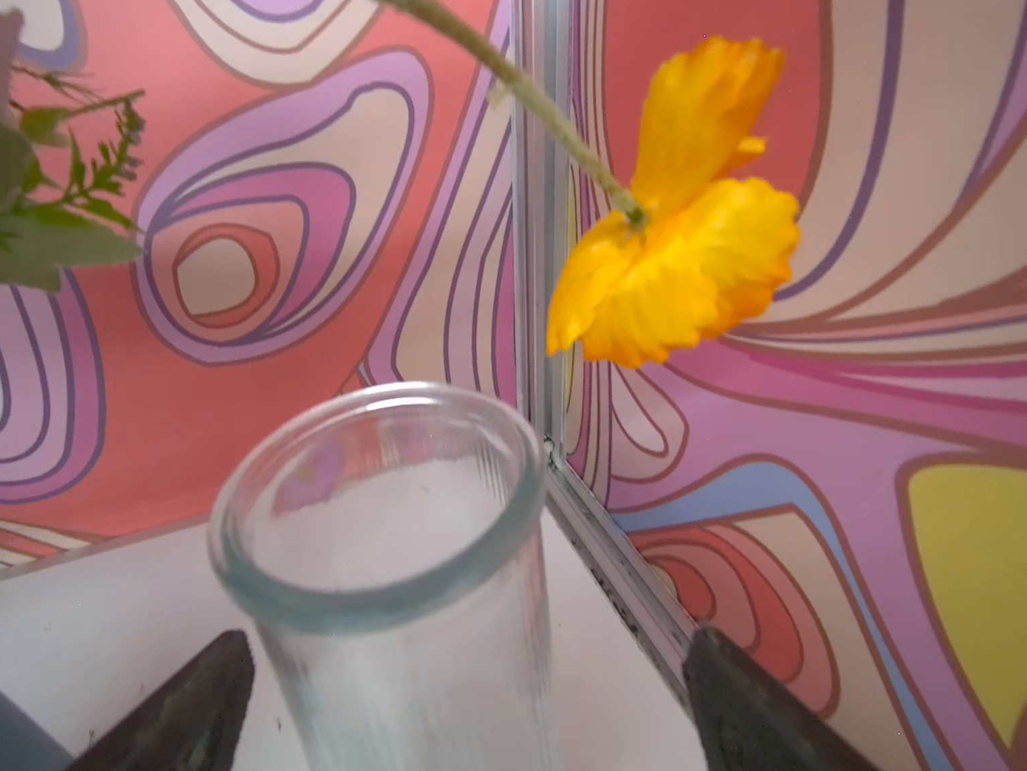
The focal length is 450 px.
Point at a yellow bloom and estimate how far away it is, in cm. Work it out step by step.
Pixel: (653, 289)
Opposite edges: (632, 187), (788, 261)
Span in the image = √((788 - 632)² + (261 - 187)²) = 173 px
Actual span ≈ 4.1 cm
Distance from the camera = focal length × actual span / span in the image = 450 × 4.1 / 173 = 10.7 cm
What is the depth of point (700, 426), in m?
0.27
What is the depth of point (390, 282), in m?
0.39
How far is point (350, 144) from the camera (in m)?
0.34
